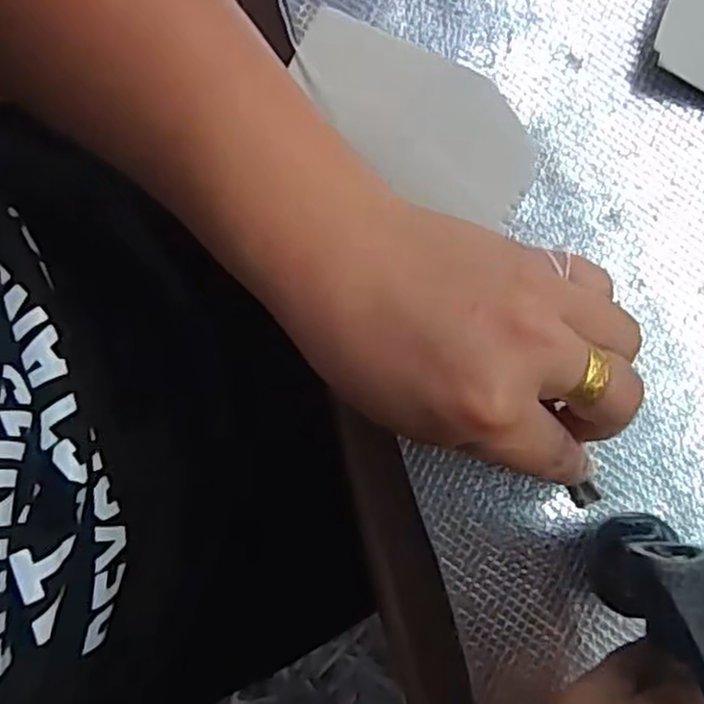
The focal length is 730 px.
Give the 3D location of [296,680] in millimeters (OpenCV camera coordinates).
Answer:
(-64, 418, 973)

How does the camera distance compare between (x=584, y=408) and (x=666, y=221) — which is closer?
(x=584, y=408)

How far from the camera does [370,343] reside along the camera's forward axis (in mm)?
228

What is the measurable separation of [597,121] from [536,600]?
19.6cm

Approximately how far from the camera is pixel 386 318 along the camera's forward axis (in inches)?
8.85

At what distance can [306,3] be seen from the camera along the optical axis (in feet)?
1.013

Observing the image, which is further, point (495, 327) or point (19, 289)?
point (19, 289)

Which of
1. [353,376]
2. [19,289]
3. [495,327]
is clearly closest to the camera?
[495,327]

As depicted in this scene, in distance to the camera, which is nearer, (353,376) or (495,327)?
(495,327)

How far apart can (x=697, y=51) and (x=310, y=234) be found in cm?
18.5

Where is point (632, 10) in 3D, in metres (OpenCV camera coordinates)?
(0.123, -0.150, 0.303)

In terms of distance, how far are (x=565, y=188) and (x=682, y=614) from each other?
6.96 inches

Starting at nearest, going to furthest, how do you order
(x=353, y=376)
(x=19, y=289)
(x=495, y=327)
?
(x=495, y=327) → (x=353, y=376) → (x=19, y=289)

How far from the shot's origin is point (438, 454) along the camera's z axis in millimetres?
288

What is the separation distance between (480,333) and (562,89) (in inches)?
5.68

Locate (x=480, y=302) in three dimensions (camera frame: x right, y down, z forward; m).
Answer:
(0.040, -0.016, 0.221)

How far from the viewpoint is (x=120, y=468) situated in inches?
12.35

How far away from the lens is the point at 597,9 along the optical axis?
303mm

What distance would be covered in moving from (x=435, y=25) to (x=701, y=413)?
0.196m

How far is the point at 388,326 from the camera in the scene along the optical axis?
0.225 m

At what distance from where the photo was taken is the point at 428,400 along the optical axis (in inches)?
8.74

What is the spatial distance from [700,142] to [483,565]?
0.196 meters

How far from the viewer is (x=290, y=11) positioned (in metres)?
0.308
